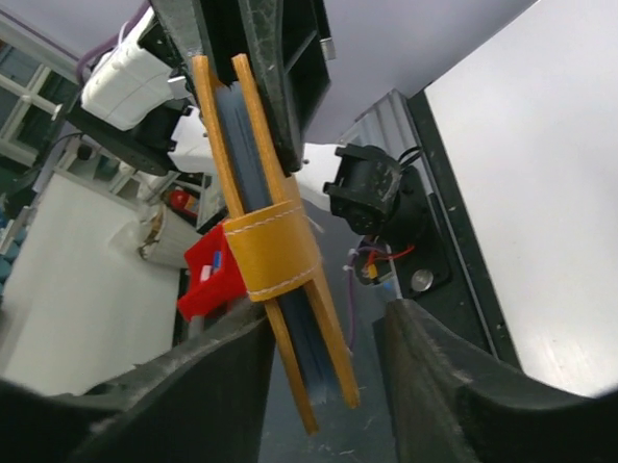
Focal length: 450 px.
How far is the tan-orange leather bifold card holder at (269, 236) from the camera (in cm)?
12.4
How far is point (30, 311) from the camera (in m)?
2.19
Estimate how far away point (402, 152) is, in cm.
67.9
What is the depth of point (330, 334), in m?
0.12
